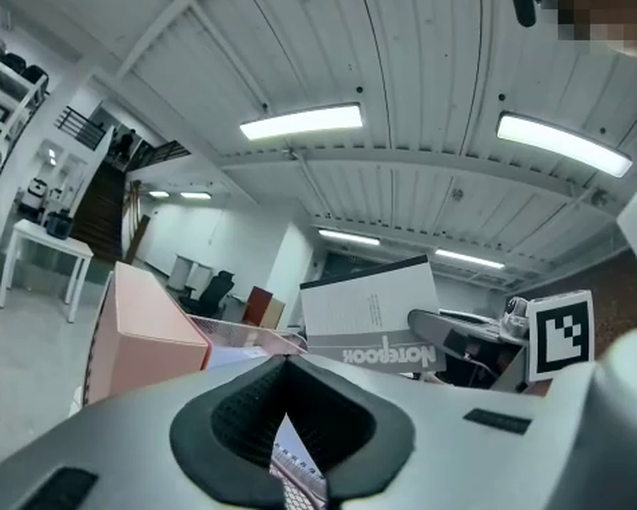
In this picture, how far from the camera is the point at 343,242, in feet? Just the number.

15.8

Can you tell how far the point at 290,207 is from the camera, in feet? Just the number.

12.5

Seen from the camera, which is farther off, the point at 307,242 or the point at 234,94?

point at 307,242

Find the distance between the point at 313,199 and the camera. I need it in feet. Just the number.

12.3

